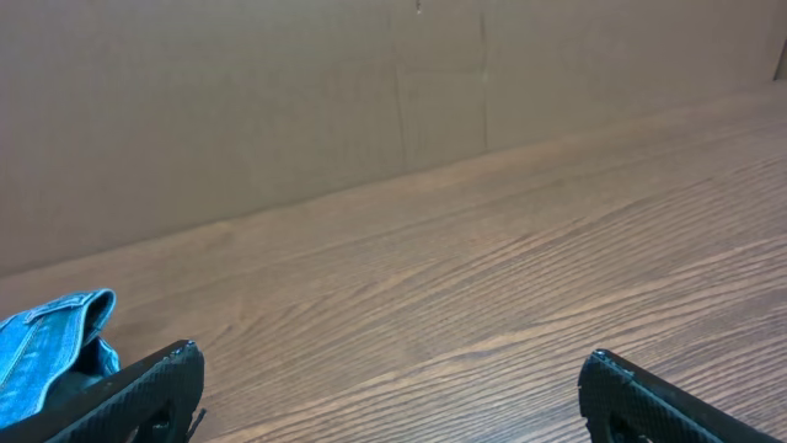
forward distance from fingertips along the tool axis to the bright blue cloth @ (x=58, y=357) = 0.124 metres
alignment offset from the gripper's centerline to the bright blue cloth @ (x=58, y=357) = Left: 0.222 metres / down: 0.123 metres
